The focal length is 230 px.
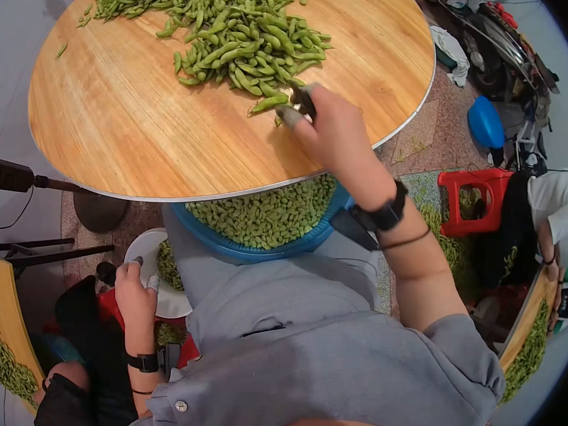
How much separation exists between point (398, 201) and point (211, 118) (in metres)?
0.264

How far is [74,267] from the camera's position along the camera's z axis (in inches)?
36.33

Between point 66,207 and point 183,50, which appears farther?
point 66,207

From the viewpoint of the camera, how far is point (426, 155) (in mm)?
1171

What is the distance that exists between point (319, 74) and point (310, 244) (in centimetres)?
32.9

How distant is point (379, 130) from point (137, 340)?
0.510 meters

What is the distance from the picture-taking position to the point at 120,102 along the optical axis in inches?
10.30

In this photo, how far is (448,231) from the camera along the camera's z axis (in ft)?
3.508

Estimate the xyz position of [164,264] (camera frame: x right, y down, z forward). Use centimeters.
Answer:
(-51.1, 23.1, 86.5)

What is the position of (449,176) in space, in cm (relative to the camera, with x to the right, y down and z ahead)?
(104.1, -21.0, 111.3)

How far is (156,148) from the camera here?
27.2 cm

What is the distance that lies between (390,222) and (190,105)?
12.11 inches

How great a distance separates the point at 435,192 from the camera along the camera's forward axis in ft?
3.815

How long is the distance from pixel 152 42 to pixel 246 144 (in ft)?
0.943

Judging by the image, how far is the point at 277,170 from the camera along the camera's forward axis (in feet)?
0.960

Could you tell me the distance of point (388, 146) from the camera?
3.708 ft

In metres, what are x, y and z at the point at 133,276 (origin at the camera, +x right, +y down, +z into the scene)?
(-0.255, 0.113, 0.315)

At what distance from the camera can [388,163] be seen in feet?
3.683

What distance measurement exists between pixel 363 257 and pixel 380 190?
11.54 inches
